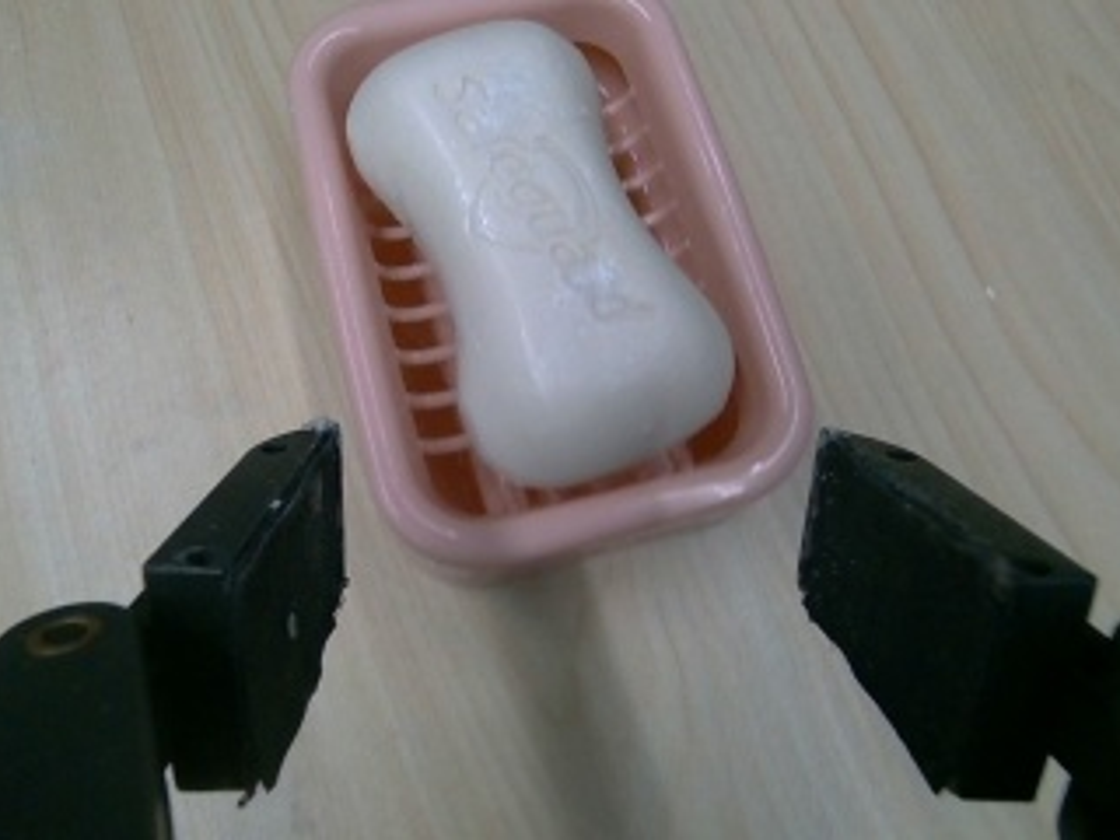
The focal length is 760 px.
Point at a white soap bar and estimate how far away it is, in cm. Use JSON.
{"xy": [589, 334], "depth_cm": 13.2}
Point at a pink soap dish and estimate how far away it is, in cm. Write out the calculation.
Location: (498, 530)
Edge pixels: (336, 319), (739, 201)
Size in pixels = √((739 - 336)² + (319 - 201)²) = 420 px
Real size ≈ 8.3 cm
Depth = focal length × real size / size in pixels = 760 × 8.3 / 420 = 15.0 cm
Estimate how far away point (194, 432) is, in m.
0.170
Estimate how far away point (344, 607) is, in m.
0.162
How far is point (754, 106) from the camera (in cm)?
19.6
